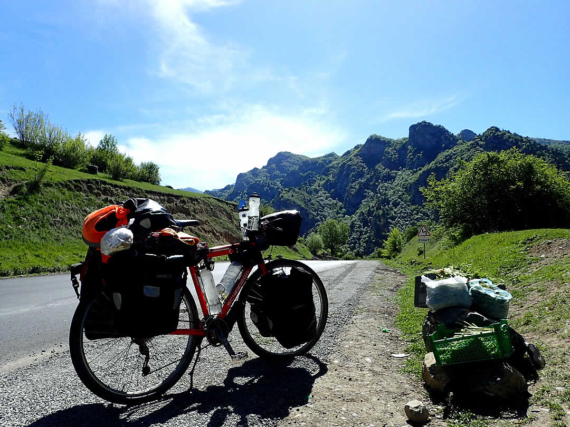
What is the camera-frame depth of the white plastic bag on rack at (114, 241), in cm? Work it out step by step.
Edge pixels: (100, 246), (133, 234)
Real span across the line of sight ≈ 29.4 cm
Span in the image = √((133 − 100)² + (246 − 234)²) = 35 px
Focal length ≈ 340 px
Distance from the camera = focal length × real span / span in the image = 340 × 29.4 / 35 = 285.6 cm
